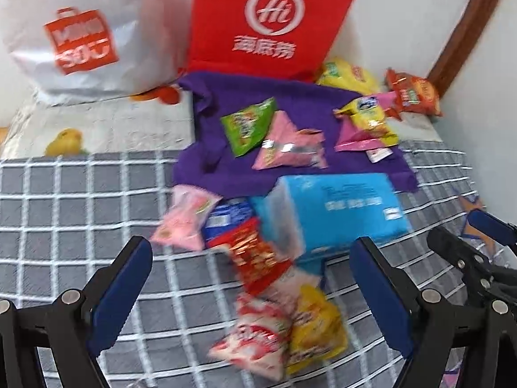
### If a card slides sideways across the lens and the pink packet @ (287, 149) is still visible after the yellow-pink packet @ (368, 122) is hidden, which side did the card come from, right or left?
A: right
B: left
A

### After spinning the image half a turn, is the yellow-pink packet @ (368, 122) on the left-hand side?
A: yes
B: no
A

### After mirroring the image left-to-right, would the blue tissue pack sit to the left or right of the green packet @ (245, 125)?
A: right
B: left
B

